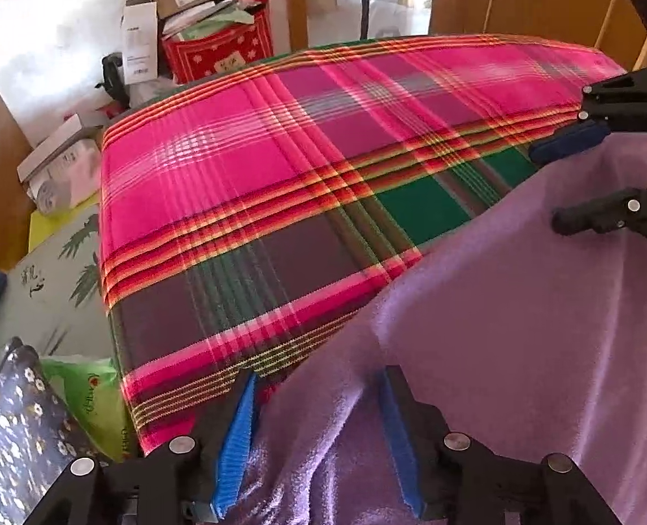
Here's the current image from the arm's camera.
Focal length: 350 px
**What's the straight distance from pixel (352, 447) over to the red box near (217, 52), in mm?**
876 mm.

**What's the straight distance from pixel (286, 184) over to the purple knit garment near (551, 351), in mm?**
151 mm.

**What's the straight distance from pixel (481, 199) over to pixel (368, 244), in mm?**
72 mm.

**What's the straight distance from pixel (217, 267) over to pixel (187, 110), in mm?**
143 mm.

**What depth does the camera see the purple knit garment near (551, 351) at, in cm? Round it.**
12 cm.

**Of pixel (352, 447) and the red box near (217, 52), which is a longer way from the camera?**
The red box near (217, 52).

